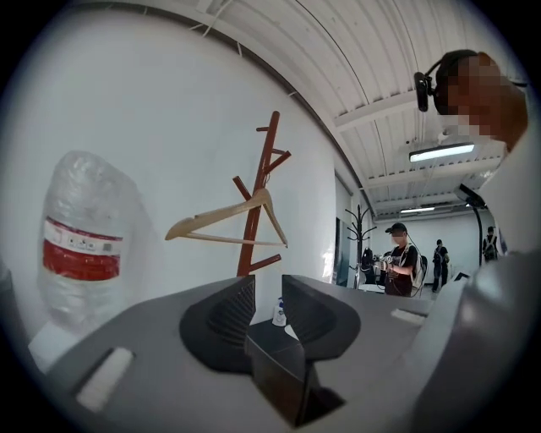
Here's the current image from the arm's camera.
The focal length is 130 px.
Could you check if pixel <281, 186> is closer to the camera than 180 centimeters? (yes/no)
Yes

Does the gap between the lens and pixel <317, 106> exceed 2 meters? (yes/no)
No

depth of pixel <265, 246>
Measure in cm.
Approximately 67.3 centimeters

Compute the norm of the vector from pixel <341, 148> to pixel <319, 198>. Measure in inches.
Approximately 46.6 inches

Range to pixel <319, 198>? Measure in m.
Approximately 1.143 meters

